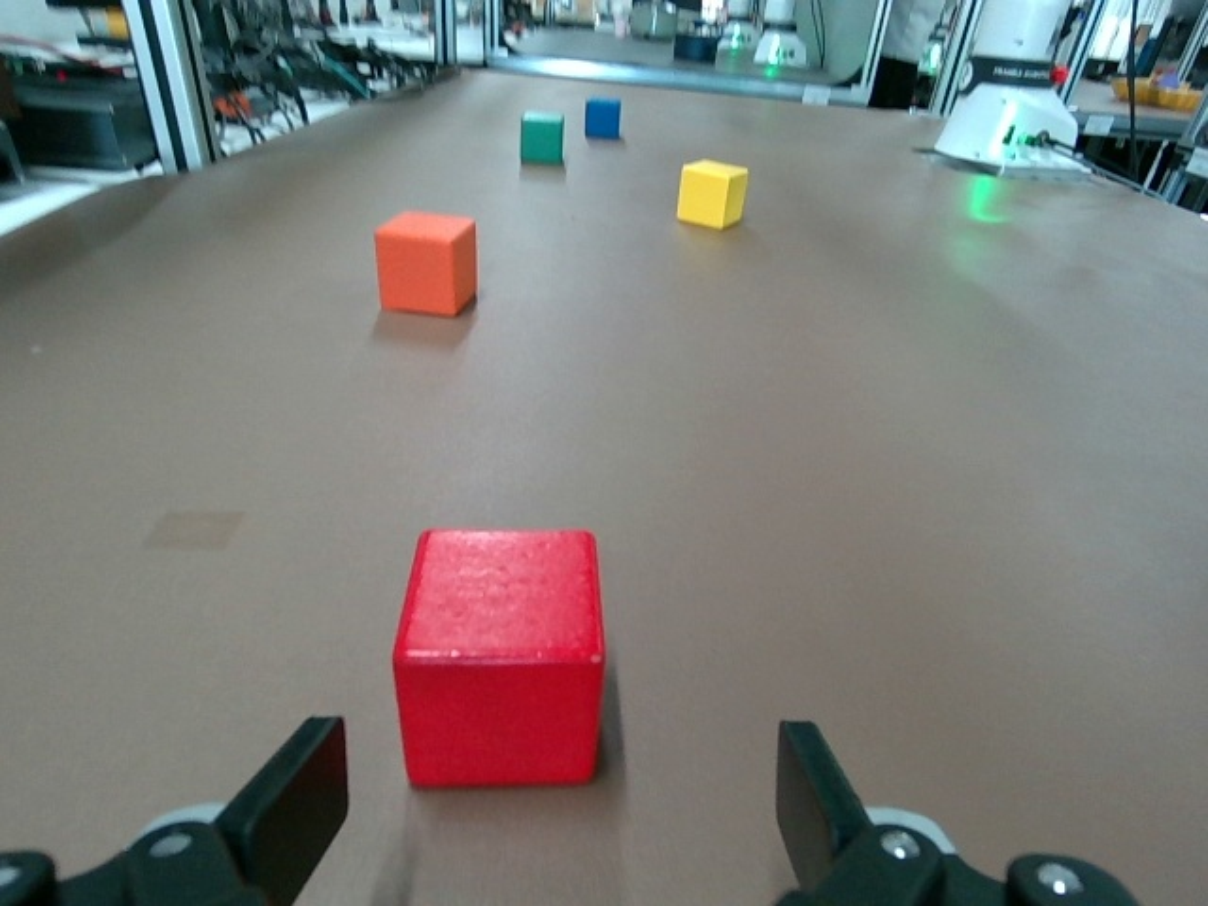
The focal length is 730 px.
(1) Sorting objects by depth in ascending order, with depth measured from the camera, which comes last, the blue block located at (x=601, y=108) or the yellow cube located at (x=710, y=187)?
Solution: the blue block
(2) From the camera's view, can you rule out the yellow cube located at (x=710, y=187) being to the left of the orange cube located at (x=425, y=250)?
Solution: yes
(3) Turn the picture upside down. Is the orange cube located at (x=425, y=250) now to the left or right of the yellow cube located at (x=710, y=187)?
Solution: right
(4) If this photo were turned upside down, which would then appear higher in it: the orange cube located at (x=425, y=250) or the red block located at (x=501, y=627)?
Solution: the red block
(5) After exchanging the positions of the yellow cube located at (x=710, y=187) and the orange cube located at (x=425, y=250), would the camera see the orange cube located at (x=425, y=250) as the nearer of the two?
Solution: no
